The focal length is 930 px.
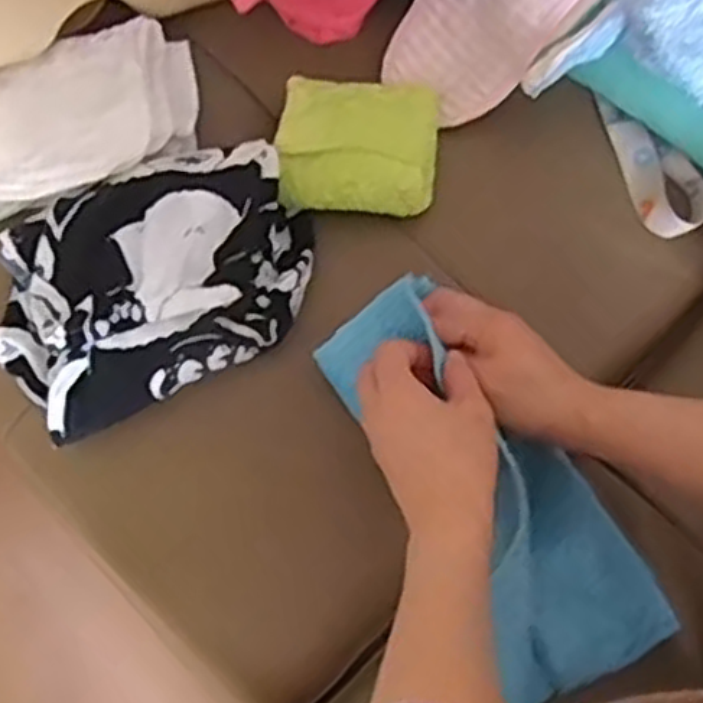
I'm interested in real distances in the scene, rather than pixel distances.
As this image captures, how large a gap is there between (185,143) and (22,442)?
8.89 inches

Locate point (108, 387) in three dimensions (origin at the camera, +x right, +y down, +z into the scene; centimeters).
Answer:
(-14.7, 2.2, 57.2)

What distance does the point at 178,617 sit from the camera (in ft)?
1.921

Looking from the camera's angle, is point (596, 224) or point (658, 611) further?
point (596, 224)

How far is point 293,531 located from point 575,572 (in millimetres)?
176

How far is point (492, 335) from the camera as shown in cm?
54.4

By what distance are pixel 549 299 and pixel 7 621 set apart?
65.9cm

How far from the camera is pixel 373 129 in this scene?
58.8 centimetres

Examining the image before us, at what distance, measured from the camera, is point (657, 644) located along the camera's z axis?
54.7 centimetres

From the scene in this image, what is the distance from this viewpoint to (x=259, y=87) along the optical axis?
0.663 metres

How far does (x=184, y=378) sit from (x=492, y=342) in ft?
0.616

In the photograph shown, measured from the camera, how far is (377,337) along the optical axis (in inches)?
21.81

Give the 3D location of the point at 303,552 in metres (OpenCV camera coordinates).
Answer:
(-0.030, 0.127, 0.588)

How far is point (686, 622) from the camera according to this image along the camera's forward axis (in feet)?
1.813

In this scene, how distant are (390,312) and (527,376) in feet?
0.294

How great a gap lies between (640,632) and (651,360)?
197mm

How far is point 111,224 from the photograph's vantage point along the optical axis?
1.857 ft

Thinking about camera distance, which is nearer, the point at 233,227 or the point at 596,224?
the point at 233,227

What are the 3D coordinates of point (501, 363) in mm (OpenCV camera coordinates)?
(86, 7, 533)

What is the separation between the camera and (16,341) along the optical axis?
0.606 m
